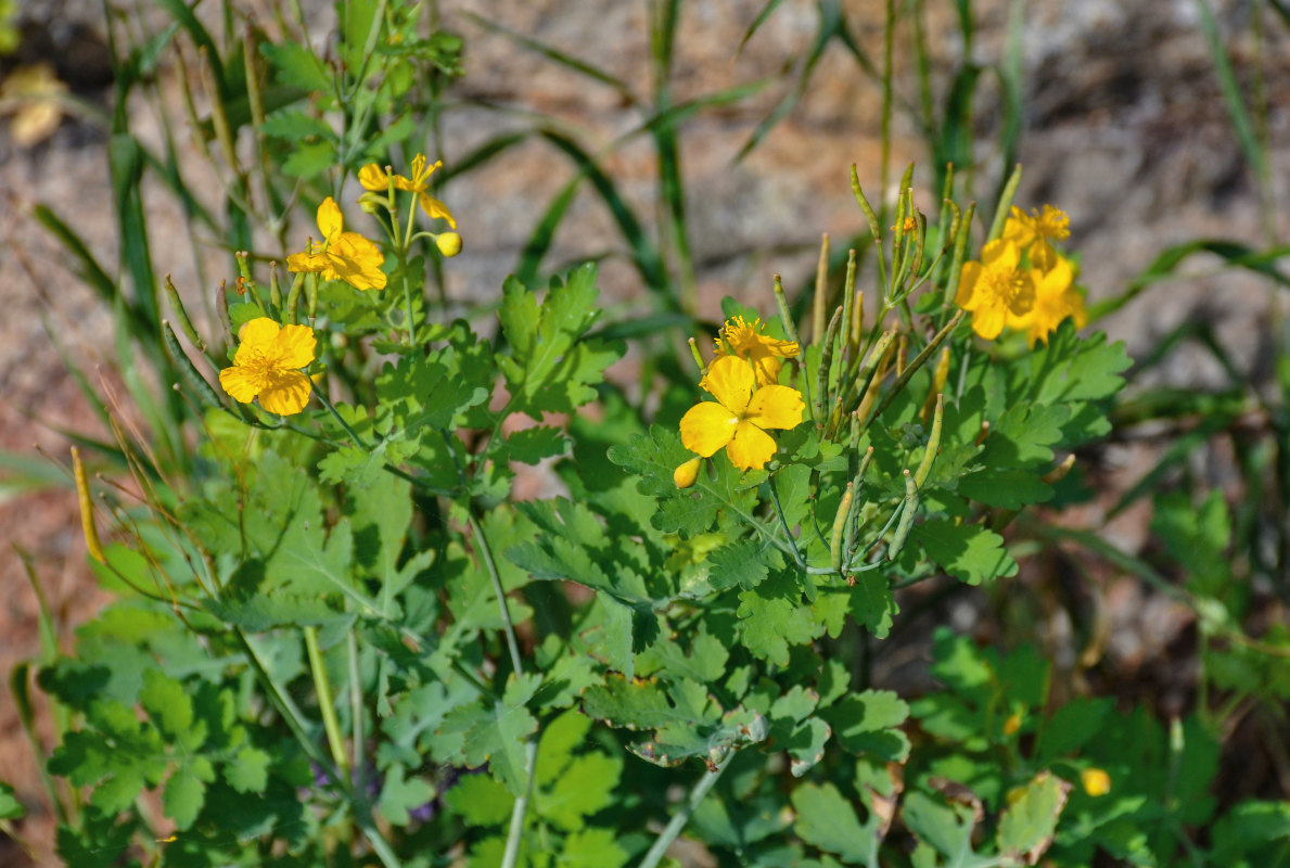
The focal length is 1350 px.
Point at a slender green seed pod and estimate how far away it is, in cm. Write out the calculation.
Location: (872, 226)
Opposite edges: (853, 163), (885, 301)
Span in the image = √((885 - 853)² + (301 - 163)²) = 142 px
Real span ≈ 2.7 cm
Distance = focal length · real span / span in the image = 1350 · 2.7 / 142 = 25.7 cm
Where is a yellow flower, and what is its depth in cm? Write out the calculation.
Location: (739, 415)
Opposite edges: (681, 431), (801, 397)
Span in the image = √((801 - 681)² + (431 - 397)²) = 125 px
Real span ≈ 2.2 cm
Distance = focal length · real span / span in the image = 1350 · 2.2 / 125 = 23.8 cm
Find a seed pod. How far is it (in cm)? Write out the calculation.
Location: (87, 510)
Opposite edges: (73, 446), (100, 562)
Span in the image = √((100 - 73)² + (562 - 446)²) = 119 px
Real span ≈ 2.6 cm
Distance = focal length · real span / span in the image = 1350 · 2.6 / 119 = 29.5 cm
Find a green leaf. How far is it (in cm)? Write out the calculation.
Location: (669, 717)
Opposite edges: (584, 696), (760, 739)
Span in the image = √((760 - 584)² + (739 - 696)²) = 181 px
Real span ≈ 3.8 cm
Distance = focal length · real span / span in the image = 1350 · 3.8 / 181 = 28.3 cm
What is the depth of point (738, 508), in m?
0.264
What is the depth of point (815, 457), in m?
0.253
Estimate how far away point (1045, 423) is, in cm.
27.6
